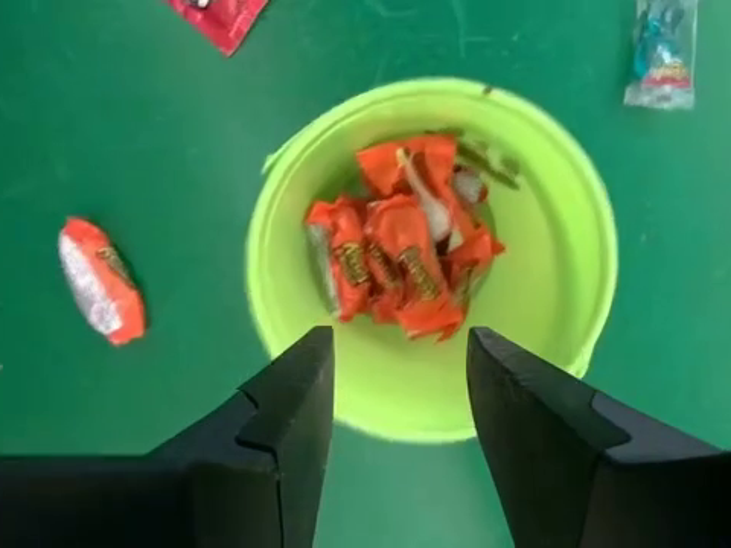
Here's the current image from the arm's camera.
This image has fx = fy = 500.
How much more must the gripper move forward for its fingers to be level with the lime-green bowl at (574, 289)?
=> 10.4 cm.
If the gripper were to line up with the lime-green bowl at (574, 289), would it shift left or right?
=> Right.
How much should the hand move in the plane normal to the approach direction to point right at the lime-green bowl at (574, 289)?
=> 8.0 cm to the right, then 2.8 cm down.
